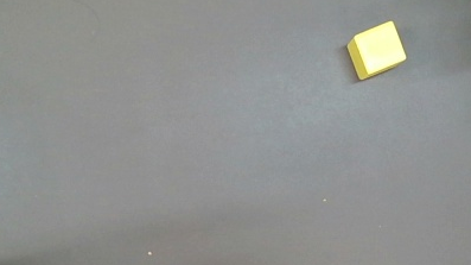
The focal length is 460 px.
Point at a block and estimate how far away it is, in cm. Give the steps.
Position in the image: (377, 50)
Edge pixels: (351, 60), (401, 40)
Size in the image = sqrt((401 - 351)^2 + (60 - 40)^2) = 54 px
Actual size ≈ 6.2 cm
Depth = focal length * actual size / size in the image = 460 * 6.2 / 54 = 52.8 cm
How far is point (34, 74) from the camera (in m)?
0.603
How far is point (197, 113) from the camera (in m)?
0.604
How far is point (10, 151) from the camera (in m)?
0.616
